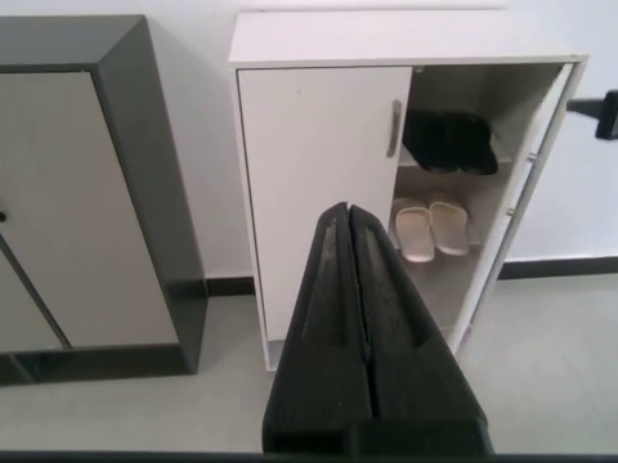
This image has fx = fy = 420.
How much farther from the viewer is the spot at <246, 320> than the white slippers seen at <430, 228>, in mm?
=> 245 mm
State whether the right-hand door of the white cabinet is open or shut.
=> The right-hand door of the white cabinet is open.
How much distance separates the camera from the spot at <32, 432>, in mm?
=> 955 mm
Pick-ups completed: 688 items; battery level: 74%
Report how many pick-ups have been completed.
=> 688 items have been picked up.
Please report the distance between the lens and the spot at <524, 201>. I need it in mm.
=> 736 mm
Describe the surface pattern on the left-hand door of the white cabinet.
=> Plain, with no pattern
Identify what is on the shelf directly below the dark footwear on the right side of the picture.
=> It is a pair of pale, whitish slippers.
